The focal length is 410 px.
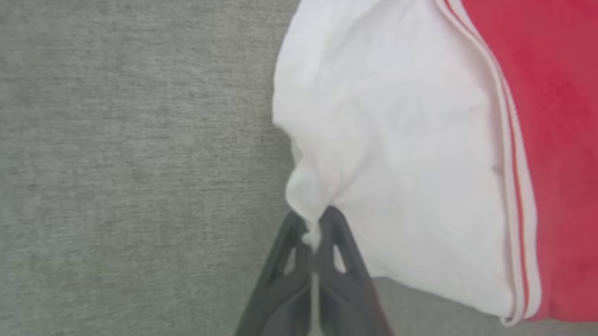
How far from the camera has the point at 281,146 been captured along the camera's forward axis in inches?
6.06

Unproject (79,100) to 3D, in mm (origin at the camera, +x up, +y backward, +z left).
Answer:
(23, -143, 74)

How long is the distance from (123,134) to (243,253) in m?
0.06

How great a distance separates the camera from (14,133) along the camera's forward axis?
0.451 feet

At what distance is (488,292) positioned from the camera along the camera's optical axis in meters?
0.15

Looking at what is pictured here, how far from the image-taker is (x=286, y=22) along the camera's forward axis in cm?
16.4

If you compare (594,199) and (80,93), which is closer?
(80,93)

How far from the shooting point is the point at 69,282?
5.26 inches

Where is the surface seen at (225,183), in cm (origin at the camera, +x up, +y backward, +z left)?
(-0.5, -14.8, 2.6)

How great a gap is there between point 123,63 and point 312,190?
0.267 feet

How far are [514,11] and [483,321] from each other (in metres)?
0.14

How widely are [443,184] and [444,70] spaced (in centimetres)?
4.7

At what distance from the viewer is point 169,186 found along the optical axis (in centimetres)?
14.4

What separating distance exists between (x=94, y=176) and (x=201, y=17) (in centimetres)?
6.9

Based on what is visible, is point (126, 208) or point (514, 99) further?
point (514, 99)

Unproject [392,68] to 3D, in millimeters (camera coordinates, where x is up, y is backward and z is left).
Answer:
(39, -160, -36)

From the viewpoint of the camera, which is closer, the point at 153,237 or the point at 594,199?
the point at 153,237

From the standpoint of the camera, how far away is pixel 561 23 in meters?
0.18

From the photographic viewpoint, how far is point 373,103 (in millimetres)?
153

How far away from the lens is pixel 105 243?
0.14 meters

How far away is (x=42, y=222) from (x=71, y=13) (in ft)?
0.24
